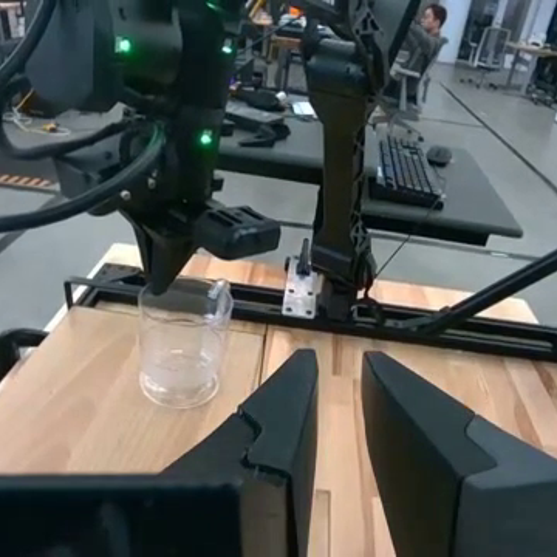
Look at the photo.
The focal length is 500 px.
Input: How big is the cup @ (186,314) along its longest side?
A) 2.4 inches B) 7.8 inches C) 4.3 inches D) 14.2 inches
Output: C)
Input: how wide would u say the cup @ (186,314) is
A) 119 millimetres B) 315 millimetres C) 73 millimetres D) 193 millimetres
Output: C)
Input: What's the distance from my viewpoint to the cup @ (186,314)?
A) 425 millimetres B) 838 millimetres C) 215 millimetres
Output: A)
